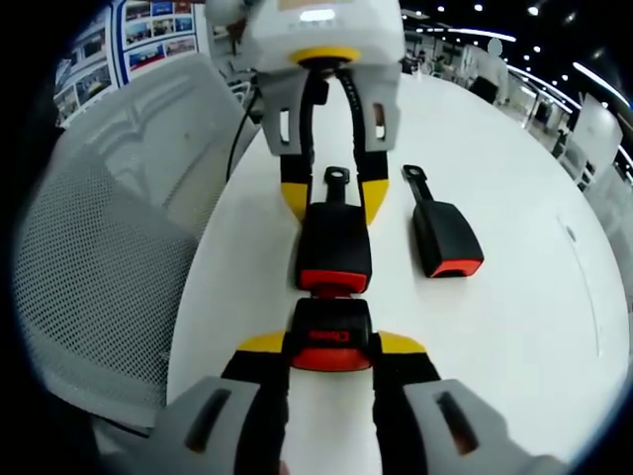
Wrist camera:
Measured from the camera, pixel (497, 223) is 7.5 in away.
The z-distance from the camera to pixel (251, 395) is 2.0 in.
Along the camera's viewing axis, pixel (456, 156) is 10.8 in out.
